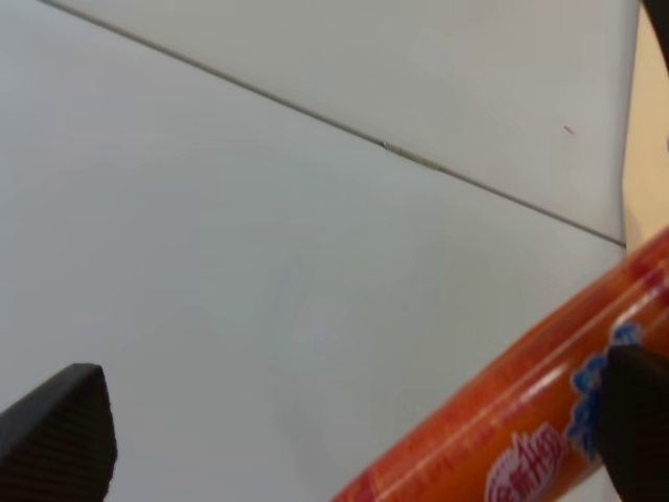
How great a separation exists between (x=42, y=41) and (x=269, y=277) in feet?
0.57

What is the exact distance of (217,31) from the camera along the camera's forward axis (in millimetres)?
384

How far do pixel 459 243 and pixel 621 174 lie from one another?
0.17 metres

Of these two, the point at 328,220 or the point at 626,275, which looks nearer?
the point at 626,275

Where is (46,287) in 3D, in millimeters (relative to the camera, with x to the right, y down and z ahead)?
(-145, 17, 320)

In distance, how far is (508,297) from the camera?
1.456 feet

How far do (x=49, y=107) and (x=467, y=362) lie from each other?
11.45 inches

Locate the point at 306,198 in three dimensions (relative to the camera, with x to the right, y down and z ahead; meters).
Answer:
(-0.019, -0.033, 0.390)

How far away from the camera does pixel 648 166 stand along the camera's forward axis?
1.590ft

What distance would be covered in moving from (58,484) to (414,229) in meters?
0.34

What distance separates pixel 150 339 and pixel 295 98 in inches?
6.72

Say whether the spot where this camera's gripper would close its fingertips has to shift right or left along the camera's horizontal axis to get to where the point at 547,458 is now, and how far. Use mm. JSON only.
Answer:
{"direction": "right", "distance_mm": 36}

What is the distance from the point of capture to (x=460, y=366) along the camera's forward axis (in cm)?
41.7

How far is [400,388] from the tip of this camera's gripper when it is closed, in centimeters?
28.3

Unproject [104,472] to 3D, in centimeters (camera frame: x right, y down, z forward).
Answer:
(-4.2, 3.9, 11.5)

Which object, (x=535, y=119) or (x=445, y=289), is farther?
(x=535, y=119)

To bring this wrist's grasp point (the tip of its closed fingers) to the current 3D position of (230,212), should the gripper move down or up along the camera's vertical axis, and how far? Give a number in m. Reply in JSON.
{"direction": "up", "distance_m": 0.051}

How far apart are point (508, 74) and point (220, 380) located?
1.009ft

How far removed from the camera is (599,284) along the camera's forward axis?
0.13m

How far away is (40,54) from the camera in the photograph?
0.34 meters

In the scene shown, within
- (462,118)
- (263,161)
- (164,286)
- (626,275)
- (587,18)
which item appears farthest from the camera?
(587,18)

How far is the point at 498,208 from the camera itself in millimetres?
454

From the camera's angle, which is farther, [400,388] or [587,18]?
[587,18]

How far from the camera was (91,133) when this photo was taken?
343 millimetres

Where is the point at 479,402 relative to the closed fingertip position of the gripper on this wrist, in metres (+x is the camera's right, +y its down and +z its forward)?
(0.025, 0.003, 0.010)

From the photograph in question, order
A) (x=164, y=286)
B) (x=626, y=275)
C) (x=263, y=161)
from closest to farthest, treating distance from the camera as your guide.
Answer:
1. (x=626, y=275)
2. (x=164, y=286)
3. (x=263, y=161)

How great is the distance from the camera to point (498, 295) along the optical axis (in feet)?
1.45
